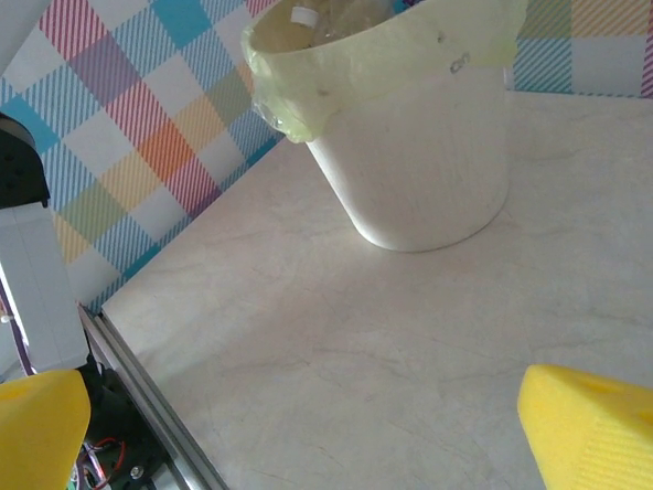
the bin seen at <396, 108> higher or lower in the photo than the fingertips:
higher
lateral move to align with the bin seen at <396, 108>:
9.0 cm to the right
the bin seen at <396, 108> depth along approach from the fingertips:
33.8 cm
